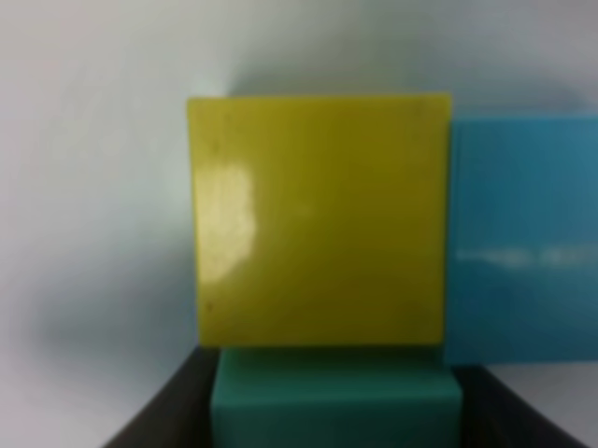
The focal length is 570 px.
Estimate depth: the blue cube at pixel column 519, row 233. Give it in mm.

About 89 mm.

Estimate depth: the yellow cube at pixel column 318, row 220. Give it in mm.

About 90 mm.

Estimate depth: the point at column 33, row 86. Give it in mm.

About 125 mm.

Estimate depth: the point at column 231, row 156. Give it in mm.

About 88 mm.

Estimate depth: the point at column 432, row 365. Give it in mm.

About 104 mm.

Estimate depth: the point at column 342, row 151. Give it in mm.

About 88 mm.

